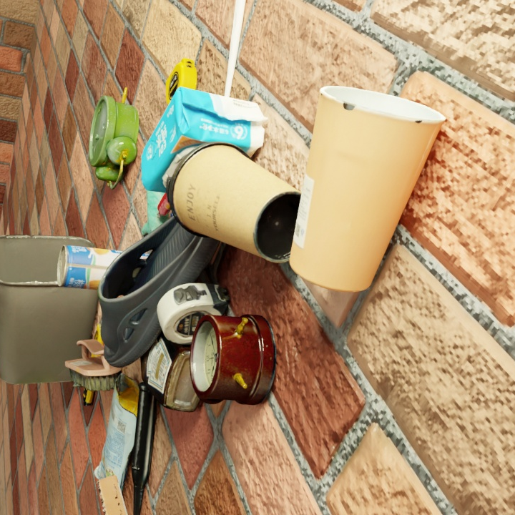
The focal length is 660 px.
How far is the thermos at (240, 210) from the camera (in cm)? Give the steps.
Edges: (164, 178), (295, 227)
Physical size across the line of sight: about 12.3 cm
Size in pixels = sqrt((295 - 164)^2 + (227 - 178)^2) = 140 px
Depth = focal length * physical size / size in pixels = 660 * 12.3 / 140 = 58.0 cm
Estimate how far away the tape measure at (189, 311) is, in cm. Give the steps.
Edges: (156, 309), (229, 309)
Physical size across the line of sight: about 7.5 cm
Size in pixels = 229 - 156 = 73 px
Depth = focal length * physical size / size in pixels = 660 * 7.5 / 73 = 67.8 cm
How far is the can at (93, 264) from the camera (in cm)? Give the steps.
Edges: (60, 252), (121, 252)
Physical size across the line of sight: about 7.9 cm
Size in pixels = 121 - 60 = 61 px
Depth = focal length * physical size / size in pixels = 660 * 7.9 / 61 = 85.5 cm
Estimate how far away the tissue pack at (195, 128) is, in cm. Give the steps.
Edges: (145, 144), (263, 144)
Physical size across the line of sight: about 12.0 cm
Size in pixels = 263 - 145 = 118 px
Depth = focal length * physical size / size in pixels = 660 * 12.0 / 118 = 67.1 cm
